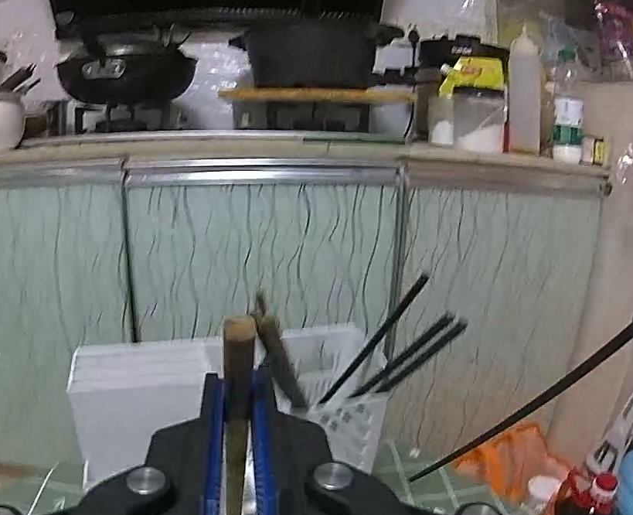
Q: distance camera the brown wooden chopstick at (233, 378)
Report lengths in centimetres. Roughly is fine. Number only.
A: 10
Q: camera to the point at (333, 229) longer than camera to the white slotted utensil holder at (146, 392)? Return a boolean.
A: True
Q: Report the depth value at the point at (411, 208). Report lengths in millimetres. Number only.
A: 765
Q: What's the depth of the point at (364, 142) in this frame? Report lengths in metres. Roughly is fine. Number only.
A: 0.79
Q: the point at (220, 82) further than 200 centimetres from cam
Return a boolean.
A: False
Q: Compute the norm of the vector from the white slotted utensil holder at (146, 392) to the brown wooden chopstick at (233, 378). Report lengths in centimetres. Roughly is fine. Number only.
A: 23
